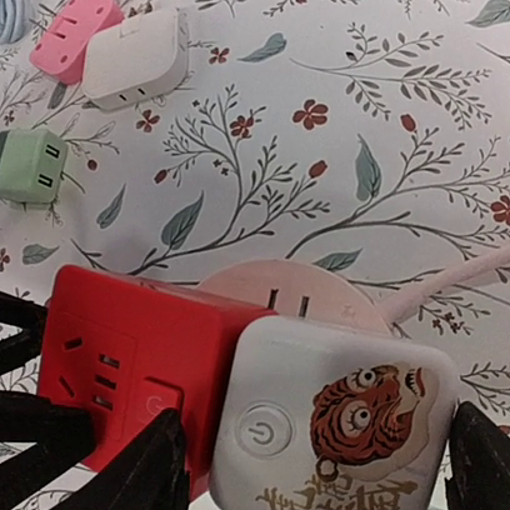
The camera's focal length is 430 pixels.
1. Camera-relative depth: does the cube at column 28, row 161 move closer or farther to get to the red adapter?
Closer.
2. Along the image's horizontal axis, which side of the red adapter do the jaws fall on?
Right.
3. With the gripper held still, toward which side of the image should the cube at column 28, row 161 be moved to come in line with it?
Right.
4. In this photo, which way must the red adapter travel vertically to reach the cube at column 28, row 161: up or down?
Up.
